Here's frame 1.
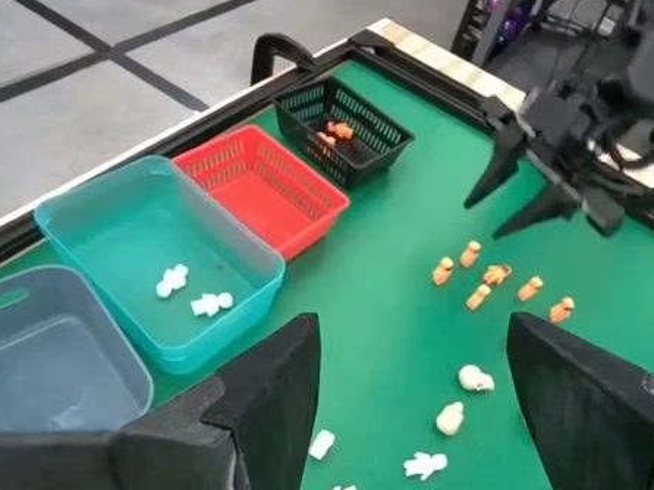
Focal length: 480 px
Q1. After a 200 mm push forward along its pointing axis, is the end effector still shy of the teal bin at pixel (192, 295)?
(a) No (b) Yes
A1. (b) Yes

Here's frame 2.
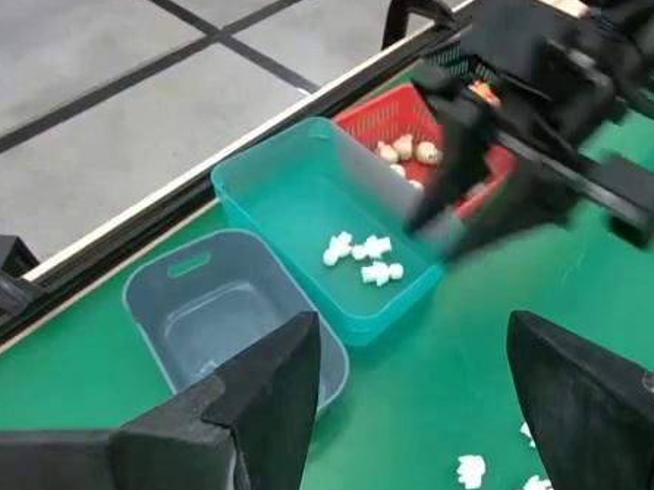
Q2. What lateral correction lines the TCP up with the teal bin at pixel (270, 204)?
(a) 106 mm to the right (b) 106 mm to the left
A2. (b) 106 mm to the left

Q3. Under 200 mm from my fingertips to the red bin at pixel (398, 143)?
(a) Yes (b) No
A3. (b) No

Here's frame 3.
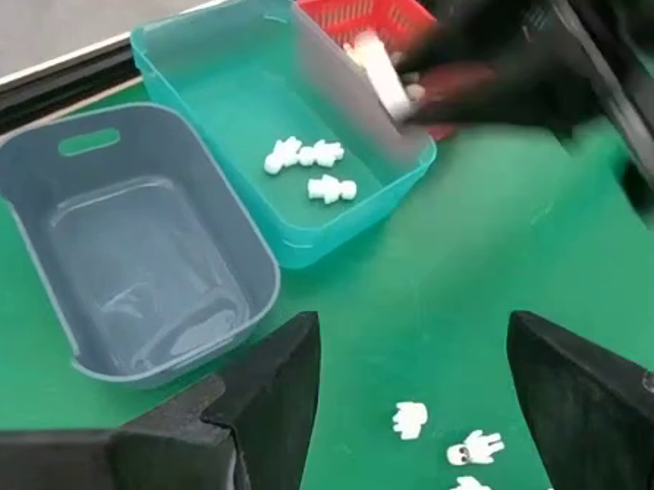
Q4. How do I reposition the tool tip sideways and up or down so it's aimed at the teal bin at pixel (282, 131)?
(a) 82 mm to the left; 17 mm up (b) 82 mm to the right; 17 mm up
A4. (a) 82 mm to the left; 17 mm up

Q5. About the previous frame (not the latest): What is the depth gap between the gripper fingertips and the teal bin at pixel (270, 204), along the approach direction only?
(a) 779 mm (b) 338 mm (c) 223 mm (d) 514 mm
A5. (b) 338 mm

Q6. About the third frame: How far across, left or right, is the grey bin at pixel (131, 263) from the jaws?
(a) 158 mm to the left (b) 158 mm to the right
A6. (a) 158 mm to the left

